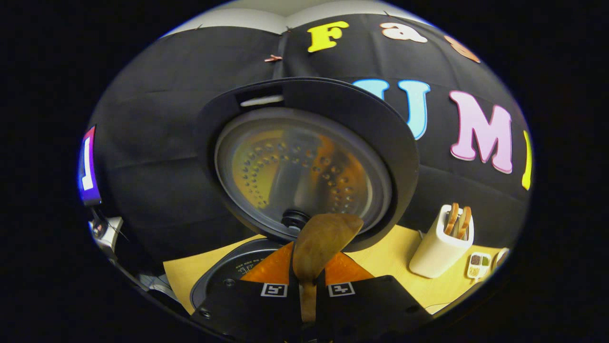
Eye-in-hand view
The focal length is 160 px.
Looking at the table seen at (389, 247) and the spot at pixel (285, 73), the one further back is the spot at pixel (285, 73).
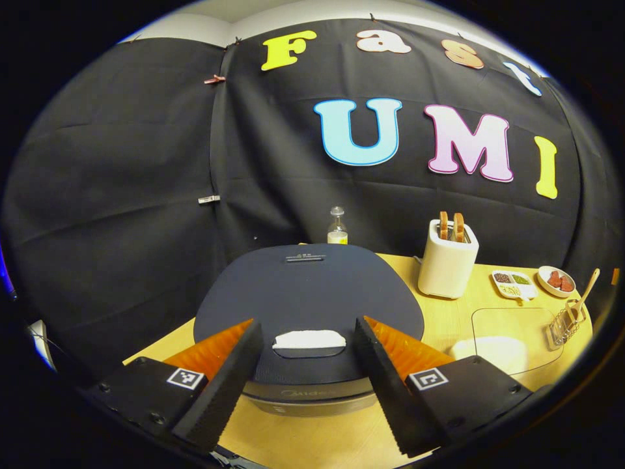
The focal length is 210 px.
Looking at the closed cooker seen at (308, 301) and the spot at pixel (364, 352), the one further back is the closed cooker seen at (308, 301).
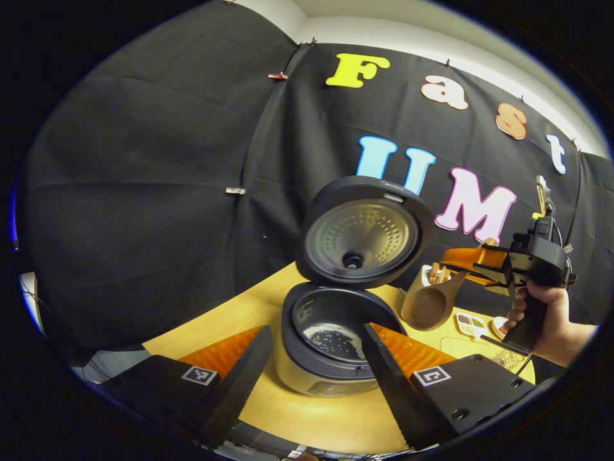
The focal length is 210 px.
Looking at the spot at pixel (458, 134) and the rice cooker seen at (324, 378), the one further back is the spot at pixel (458, 134).
